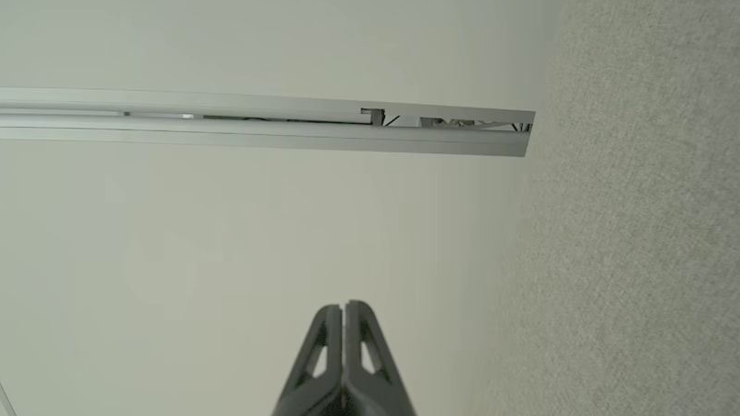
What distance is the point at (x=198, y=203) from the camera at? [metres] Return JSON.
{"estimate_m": 0.736}
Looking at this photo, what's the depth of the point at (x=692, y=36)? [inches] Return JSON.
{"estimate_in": 8.0}
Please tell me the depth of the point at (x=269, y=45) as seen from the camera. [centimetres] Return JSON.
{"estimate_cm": 65.9}
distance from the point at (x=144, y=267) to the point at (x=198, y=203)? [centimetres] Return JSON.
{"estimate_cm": 16.7}
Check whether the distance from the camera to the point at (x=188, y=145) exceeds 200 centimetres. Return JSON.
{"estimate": false}
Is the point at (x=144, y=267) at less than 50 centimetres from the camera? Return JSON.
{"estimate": false}
